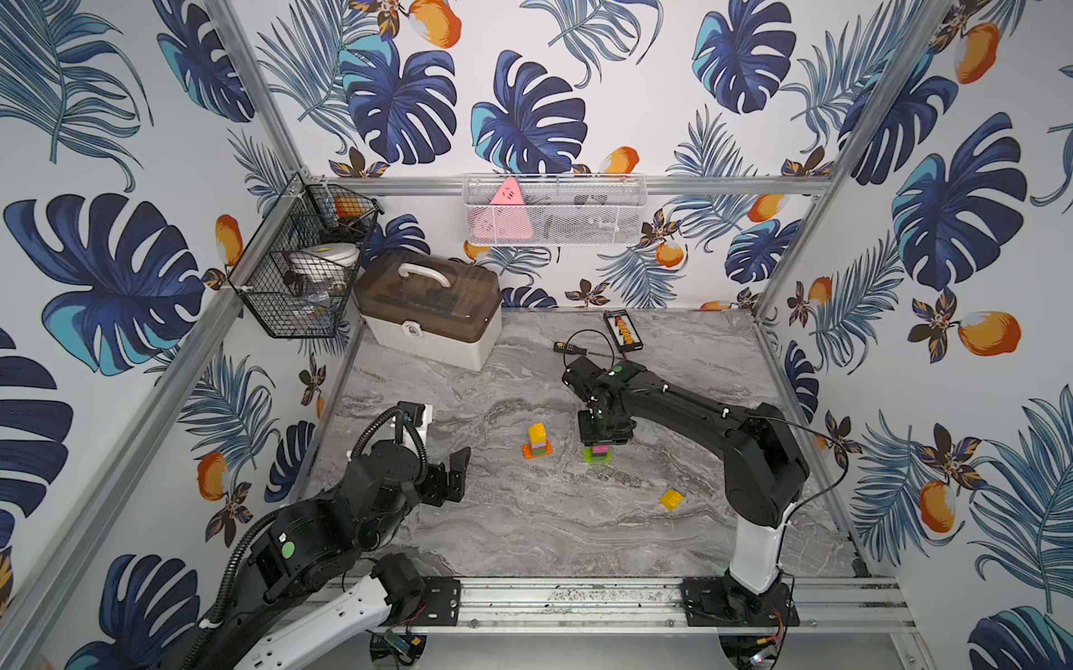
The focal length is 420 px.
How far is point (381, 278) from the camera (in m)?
1.036
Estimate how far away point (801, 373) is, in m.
1.084
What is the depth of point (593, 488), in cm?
90.0
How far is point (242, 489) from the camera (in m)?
0.774
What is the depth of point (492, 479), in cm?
91.2
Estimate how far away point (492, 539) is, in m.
0.836
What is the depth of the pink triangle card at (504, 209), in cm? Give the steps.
Opposite edges: (504, 179), (504, 239)
Real size ≈ 12.6 cm
Apparent size = 239 − 179 = 60 px
Depth = focal length × real size / apparent size = 420 × 12.6 / 60 = 88.2 cm
